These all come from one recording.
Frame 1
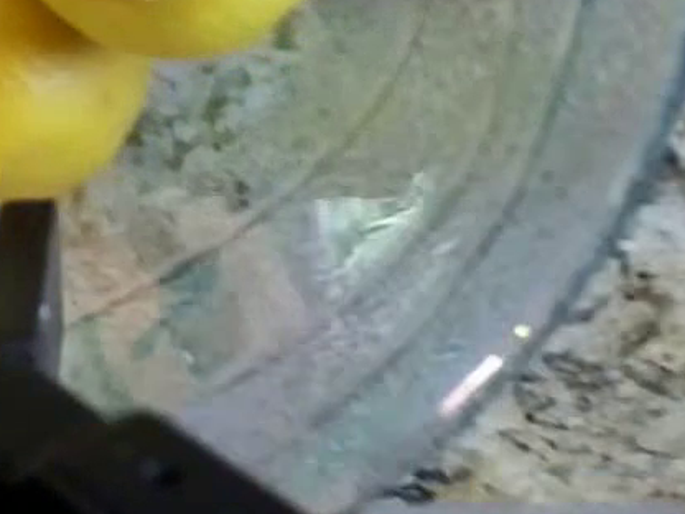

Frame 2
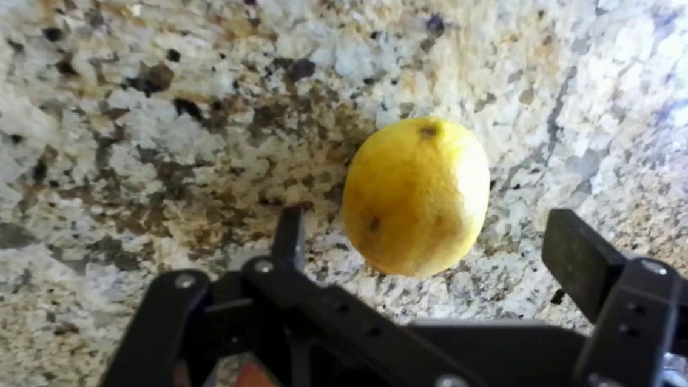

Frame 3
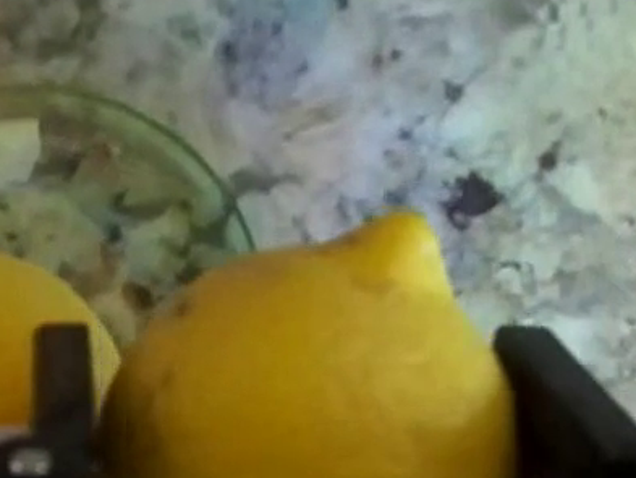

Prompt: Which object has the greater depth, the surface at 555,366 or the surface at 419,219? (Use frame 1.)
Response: The surface at 555,366

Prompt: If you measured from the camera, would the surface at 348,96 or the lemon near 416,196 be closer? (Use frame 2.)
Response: The lemon near 416,196

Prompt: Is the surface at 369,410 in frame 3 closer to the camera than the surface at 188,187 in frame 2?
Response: Yes

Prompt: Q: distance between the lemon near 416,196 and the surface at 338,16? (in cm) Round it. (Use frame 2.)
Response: ~8 cm

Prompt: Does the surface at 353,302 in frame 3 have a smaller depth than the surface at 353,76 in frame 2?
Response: Yes

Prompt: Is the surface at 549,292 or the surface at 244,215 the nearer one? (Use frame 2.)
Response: The surface at 244,215

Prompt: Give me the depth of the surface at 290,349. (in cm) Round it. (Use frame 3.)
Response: ~15 cm

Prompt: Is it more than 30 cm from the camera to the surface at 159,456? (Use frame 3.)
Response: No

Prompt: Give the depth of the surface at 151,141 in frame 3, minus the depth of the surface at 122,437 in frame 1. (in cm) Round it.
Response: 13 cm

